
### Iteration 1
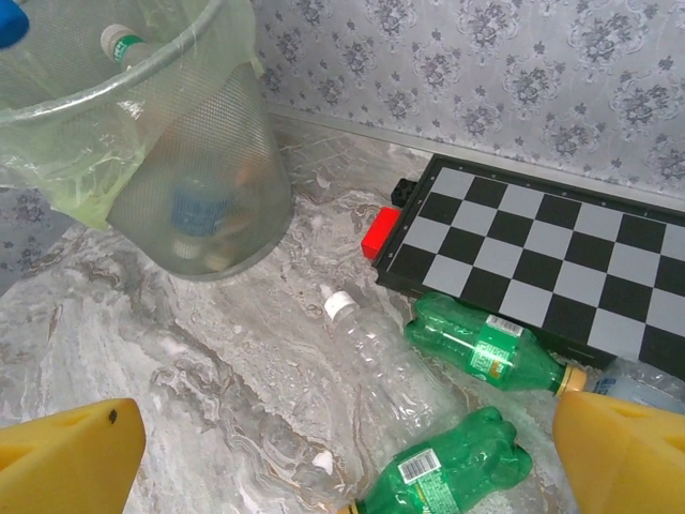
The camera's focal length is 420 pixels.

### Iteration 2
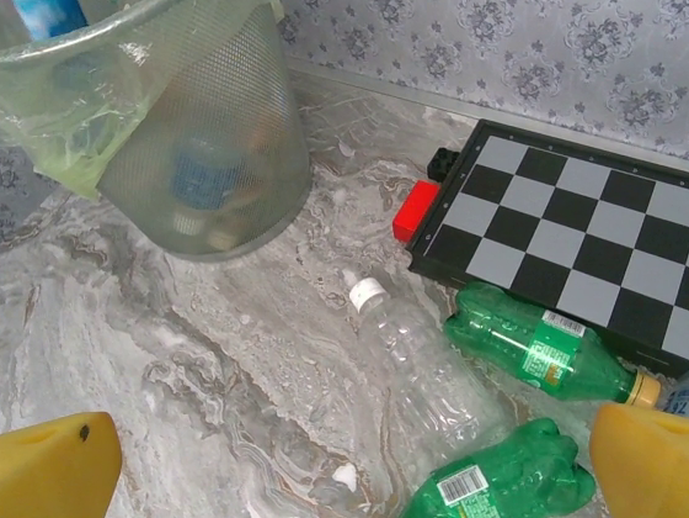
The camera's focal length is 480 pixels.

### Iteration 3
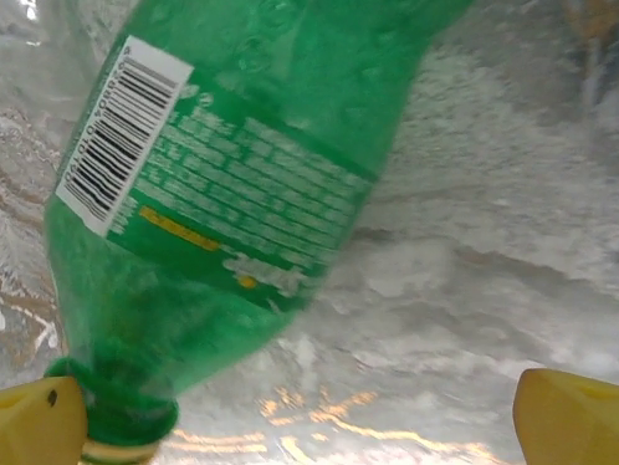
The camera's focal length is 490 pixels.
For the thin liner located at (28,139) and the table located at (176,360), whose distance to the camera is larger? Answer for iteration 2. The table.
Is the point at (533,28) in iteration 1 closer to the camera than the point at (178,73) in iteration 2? No.
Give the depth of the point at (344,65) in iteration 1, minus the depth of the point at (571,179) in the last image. 46.4 centimeters.
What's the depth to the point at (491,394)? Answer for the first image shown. 40.1 centimeters.
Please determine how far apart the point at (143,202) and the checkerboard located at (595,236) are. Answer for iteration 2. 40.0 centimeters.
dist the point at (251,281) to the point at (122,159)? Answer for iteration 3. 2.9 centimeters.
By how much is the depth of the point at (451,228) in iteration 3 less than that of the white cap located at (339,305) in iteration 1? 29.8 centimeters.
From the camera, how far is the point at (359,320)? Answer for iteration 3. 13.7 centimeters.
